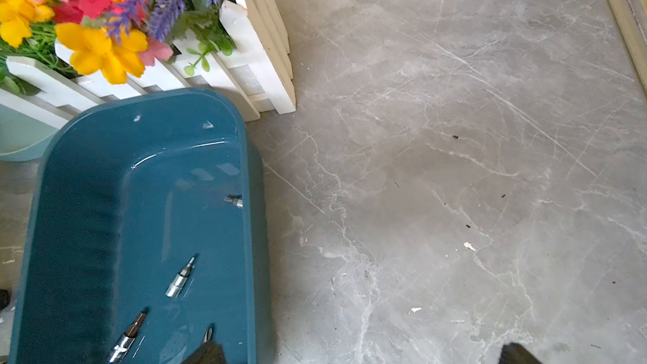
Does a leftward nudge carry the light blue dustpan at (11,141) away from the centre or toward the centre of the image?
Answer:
away from the centre
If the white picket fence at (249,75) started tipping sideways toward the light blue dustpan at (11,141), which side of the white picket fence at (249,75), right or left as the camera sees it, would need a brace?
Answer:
left
